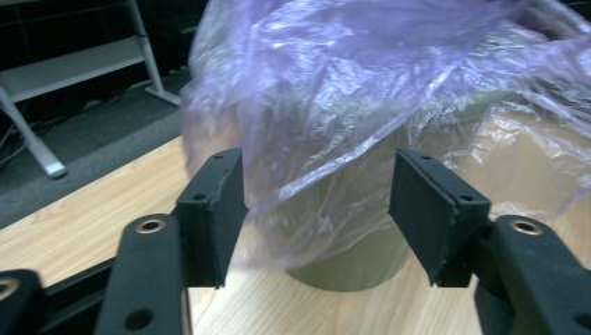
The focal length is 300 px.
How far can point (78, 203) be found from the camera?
14.42 inches

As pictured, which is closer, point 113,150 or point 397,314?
point 397,314

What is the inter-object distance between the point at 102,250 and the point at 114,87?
206.8cm

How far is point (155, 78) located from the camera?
1.96 m

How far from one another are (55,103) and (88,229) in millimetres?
1904

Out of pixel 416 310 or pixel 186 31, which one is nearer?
pixel 416 310

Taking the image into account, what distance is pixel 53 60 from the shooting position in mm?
1563

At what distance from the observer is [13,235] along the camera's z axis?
329 mm

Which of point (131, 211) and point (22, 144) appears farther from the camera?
point (22, 144)

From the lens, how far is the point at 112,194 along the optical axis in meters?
0.38

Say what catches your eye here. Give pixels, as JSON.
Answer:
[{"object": "bag", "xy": [349, 90]}]

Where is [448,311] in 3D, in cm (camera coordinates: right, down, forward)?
(13.1, 12.4, 25.7)

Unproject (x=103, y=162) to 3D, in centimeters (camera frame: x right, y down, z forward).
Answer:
(-94.3, -2.5, 147.8)

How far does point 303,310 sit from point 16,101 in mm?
1854

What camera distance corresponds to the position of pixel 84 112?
1861 mm

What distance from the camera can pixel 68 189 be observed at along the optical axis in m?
1.33

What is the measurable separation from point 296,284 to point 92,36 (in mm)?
2076

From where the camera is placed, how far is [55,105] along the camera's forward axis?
5.777 feet
